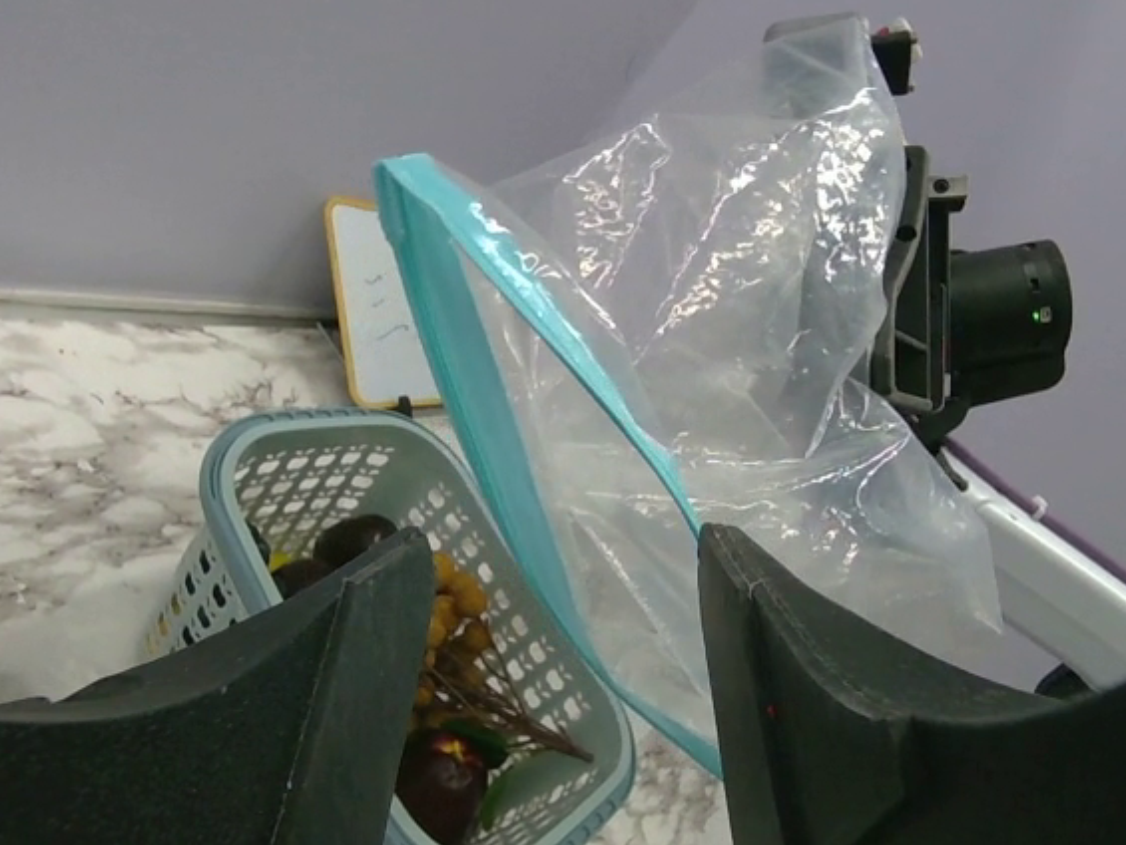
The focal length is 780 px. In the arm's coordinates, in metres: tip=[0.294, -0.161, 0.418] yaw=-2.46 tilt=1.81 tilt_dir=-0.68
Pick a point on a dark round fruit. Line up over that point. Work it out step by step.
Dark round fruit: at (351, 535)
Going straight down, the gripper lands: below the picture
Gap right in the picture ≈ 0.034 m
Gap up in the picture ≈ 0.311 m
Picture right, in the arm's axes = (cos(yaw), sin(yaw)) = (cos(-2.46), sin(-2.46)) = (-0.777, -0.630)
Picture up, in the arm's axes = (-sin(yaw), cos(yaw)) = (0.630, -0.777)
Move = gap right * picture right + gap up * picture up = 0.034 * (-0.777, -0.630) + 0.311 * (0.630, -0.777) = (0.170, -0.263) m
Target = tip + move = (0.294, -0.161) + (0.170, -0.263) = (0.464, -0.424) m
Distance to move = sqrt(0.170^2 + (-0.263)^2) = 0.313 m
Already lined up (within 0.02 m)? 0.313 >= 0.02, so no
